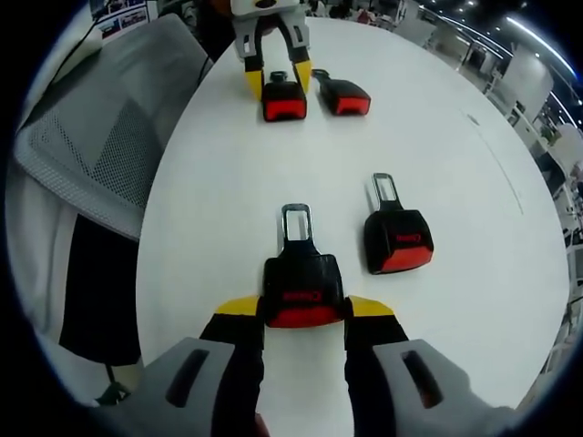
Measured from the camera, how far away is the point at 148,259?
0.137 meters

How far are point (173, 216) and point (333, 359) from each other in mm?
184

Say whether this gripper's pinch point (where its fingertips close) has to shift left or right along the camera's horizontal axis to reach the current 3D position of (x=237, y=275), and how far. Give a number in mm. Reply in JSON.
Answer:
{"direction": "left", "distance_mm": 49}

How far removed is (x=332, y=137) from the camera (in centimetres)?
20.9

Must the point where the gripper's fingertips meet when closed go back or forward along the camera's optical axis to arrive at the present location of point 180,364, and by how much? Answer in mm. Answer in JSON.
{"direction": "back", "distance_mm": 82}

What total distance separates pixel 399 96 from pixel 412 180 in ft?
0.738

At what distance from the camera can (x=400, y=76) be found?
32.7 cm

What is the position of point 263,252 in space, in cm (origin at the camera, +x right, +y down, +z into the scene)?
(-2.6, 2.6, 14.8)

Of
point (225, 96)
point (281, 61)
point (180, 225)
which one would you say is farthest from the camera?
point (281, 61)

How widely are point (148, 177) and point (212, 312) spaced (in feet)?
0.624

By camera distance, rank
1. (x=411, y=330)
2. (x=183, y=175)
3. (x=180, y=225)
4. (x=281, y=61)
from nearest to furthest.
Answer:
(x=411, y=330), (x=180, y=225), (x=183, y=175), (x=281, y=61)

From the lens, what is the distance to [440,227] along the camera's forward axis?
6.50 inches

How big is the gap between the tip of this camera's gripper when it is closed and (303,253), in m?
0.038

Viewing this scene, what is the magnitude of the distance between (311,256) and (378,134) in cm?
19.0

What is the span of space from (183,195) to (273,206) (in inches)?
3.67

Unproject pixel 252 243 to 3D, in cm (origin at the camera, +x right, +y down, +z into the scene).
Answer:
(-3.5, 2.0, 15.1)

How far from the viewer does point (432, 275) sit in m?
0.143

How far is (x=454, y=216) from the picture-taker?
0.173 m

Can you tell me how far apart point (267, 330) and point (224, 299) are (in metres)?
0.039

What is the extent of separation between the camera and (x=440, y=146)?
23.0cm

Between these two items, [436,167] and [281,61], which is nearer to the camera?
[436,167]

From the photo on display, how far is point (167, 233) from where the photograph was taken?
149 mm

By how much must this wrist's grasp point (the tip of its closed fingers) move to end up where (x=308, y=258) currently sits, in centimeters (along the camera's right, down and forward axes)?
(0.4, -3.5, 0.3)

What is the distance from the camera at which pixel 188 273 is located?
5.34 inches

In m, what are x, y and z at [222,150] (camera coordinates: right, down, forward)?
(-0.083, -0.076, 0.195)

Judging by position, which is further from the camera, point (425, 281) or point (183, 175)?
point (183, 175)

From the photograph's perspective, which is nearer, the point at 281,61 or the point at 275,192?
the point at 275,192
